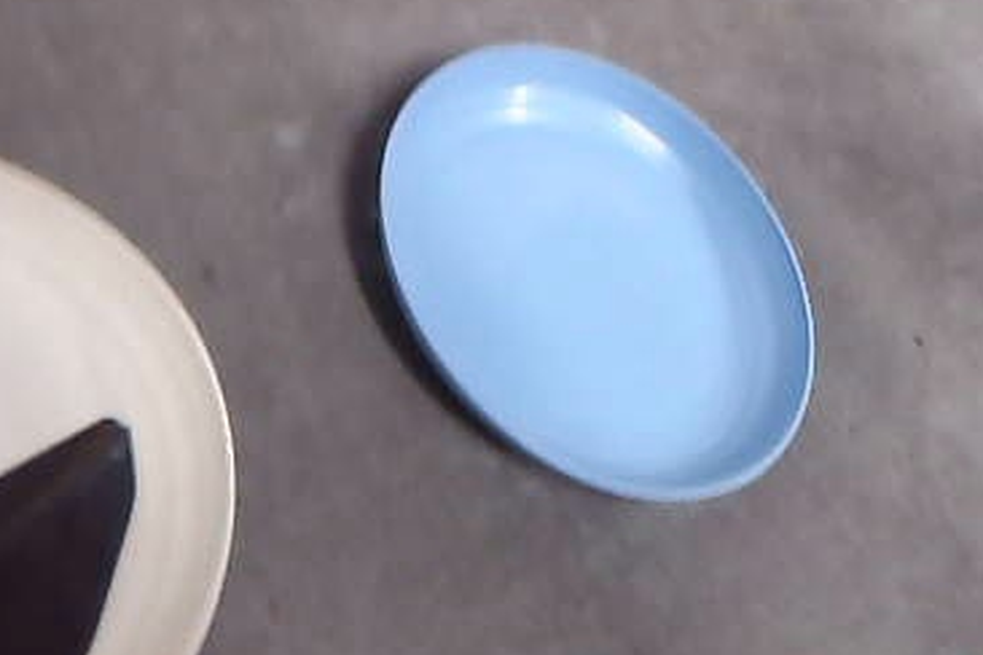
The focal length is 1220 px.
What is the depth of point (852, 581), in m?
0.488
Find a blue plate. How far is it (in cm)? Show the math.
Pixel: (597, 272)
Edge pixels: (415, 91), (778, 454)
Span in pixels = sqrt((778 - 415)^2 + (454 - 91)^2) = 513 px
True span ≈ 19.8 cm
Depth = focal length * true span / span in pixels = 1220 * 19.8 / 513 = 47.1 cm
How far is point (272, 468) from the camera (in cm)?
38.2
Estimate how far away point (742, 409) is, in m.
0.490
